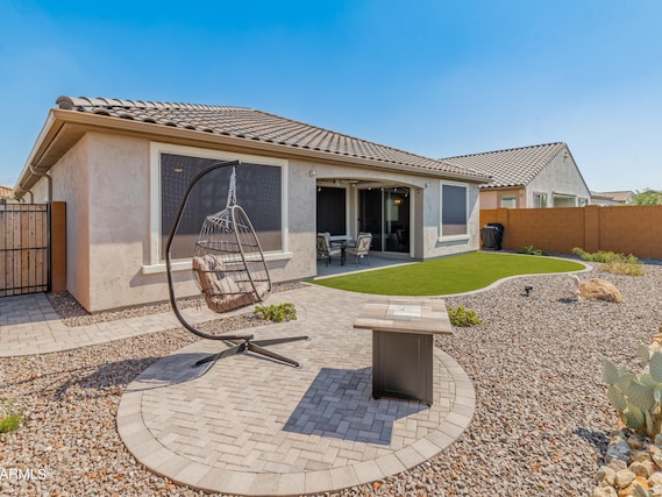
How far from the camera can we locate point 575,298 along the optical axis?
729cm

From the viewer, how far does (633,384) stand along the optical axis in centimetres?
279

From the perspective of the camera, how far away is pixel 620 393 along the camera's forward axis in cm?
291

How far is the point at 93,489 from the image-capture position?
2.33 metres

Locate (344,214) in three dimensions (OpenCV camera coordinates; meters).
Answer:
(0.61, -1.47, 15.17)

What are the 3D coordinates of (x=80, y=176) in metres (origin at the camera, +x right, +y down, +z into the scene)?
(-4.74, -1.37, 6.69)

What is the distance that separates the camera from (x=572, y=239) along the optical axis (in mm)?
15815

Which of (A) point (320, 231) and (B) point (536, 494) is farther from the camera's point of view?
(A) point (320, 231)

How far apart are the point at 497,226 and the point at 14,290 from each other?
18.8 metres

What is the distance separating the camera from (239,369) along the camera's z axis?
13.8ft

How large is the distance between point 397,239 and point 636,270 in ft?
25.7

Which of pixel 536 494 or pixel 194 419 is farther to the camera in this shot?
pixel 194 419

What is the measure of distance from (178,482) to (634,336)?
6241 millimetres

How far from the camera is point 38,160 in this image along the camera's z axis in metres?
9.11

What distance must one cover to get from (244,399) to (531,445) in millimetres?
2531

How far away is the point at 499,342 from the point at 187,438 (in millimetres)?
4153

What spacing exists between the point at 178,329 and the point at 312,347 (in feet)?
7.77

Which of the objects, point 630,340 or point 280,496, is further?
point 630,340

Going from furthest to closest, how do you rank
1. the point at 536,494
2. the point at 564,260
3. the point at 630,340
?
the point at 564,260 → the point at 630,340 → the point at 536,494

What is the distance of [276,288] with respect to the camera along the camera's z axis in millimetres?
8845

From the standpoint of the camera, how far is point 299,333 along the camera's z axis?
5.49 metres

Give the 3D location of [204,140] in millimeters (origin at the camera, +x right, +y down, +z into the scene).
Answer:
(-2588, -2211, 7167)

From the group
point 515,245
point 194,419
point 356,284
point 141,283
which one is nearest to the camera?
point 194,419
